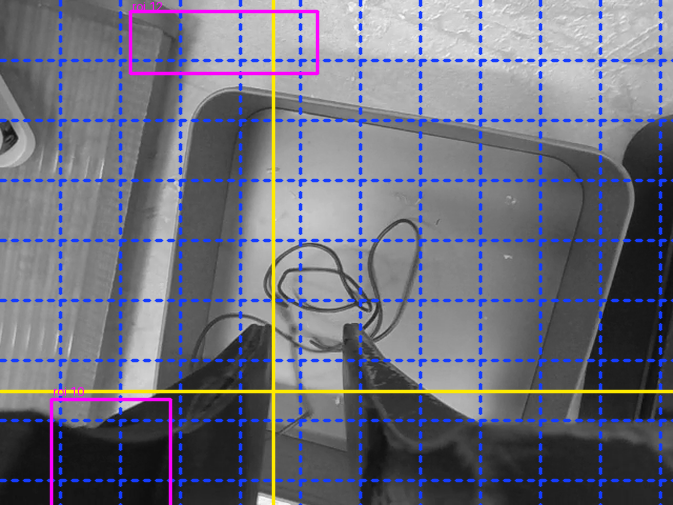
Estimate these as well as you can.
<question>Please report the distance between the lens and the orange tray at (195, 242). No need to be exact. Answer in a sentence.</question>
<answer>The depth of the orange tray at (195, 242) is 22 cm.</answer>
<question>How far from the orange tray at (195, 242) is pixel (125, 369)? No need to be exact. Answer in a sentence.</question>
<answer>The actual distance between pixel (125, 369) and the orange tray at (195, 242) is close to 12 cm.</answer>
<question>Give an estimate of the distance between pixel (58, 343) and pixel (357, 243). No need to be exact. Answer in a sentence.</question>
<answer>The actual distance between pixel (58, 343) and pixel (357, 243) is close to 20 cm.</answer>
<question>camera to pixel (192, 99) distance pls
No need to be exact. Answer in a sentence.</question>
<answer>The z-distance from the camera to pixel (192, 99) is 25 cm.</answer>
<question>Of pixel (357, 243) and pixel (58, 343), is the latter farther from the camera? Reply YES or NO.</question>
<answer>YES</answer>
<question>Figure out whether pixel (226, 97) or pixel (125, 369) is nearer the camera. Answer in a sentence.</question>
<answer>When pixel (125, 369) and pixel (226, 97) are compared by distance to the camera, the closer is pixel (226, 97).</answer>
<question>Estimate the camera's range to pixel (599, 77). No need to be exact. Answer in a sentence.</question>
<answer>Looking through the camera, pixel (599, 77) is about 22 cm away.</answer>
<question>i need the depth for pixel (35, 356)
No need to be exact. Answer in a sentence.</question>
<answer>In camera coordinates, pixel (35, 356) has a depth of 29 cm.</answer>
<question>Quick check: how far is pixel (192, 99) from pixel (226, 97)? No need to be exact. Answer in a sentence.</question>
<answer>A string stretched from pixel (192, 99) to pixel (226, 97) would measure 7 cm.</answer>
